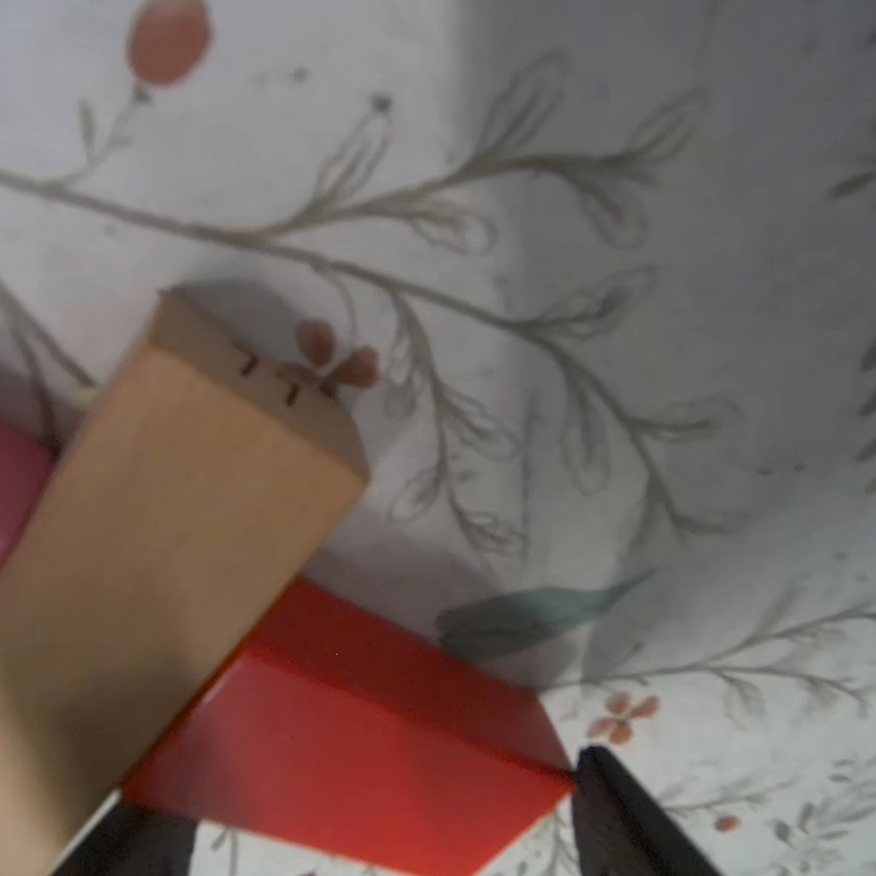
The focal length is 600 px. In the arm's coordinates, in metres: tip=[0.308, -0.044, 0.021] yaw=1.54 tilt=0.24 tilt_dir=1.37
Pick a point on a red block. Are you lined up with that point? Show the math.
Red block: pixel (357, 763)
Where the gripper would land: (379, 775)
Gap right in the picture ≈ -0.006 m
Gap up in the picture ≈ 0.019 m
Picture right, in the arm's axes = (cos(yaw), sin(yaw)) = (cos(1.54), sin(1.54)) = (0.031, 1.000)
Picture up, in the arm's axes = (-sin(yaw), cos(yaw)) = (-1.000, 0.031)
Move = gap right × picture right + gap up × picture up = -0.006 × (0.031, 1.000) + 0.019 × (-1.000, 0.031) = (-0.019, -0.005) m
Target = tip + move = (0.308, -0.044) + (-0.019, -0.005) = (0.289, -0.049) m
Length of the move = √((-0.019)² + (-0.005)²) = 0.01965 m
Lined up (within 0.02 m)? 0.01965 < 0.02, so yes
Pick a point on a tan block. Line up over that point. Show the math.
Tan block: pixel (153, 568)
Where the gripper would land: (379, 775)
Gap right in the picture ≈ -0.025 m
Gap up in the picture ≈ 0.051 m
Picture right, in the arm's axes = (cos(yaw), sin(yaw)) = (cos(1.54), sin(1.54)) = (0.031, 1.000)
Picture up, in the arm's axes = (-sin(yaw), cos(yaw)) = (-1.000, 0.031)
Move = gap right × picture right + gap up × picture up = -0.025 × (0.031, 1.000) + 0.051 × (-1.000, 0.031) = (-0.052, -0.023) m
Target = tip + move = (0.308, -0.044) + (-0.052, -0.023) = (0.256, -0.067) m
Length of the move = √((-0.052)² + (-0.023)²) = 0.057 m
Lined up already (within 0.02 m)? 0.057 ≥ 0.02, so no
